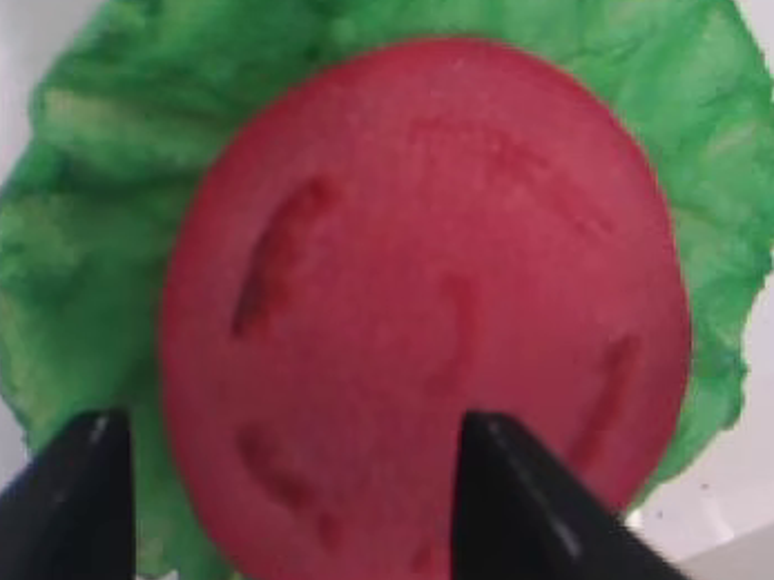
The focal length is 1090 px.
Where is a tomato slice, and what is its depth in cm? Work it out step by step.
Location: (429, 242)
Endpoints: (188, 489), (648, 162)
Apparent span = sqrt((648 - 188)^2 + (489 - 162)^2) = 564 px
Physical span ≈ 7.9 cm
Depth = focal length * physical span / apparent span = 1090 * 7.9 / 564 = 15.3 cm
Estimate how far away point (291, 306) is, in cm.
14.3
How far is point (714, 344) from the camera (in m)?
0.17
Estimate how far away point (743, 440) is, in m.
0.21
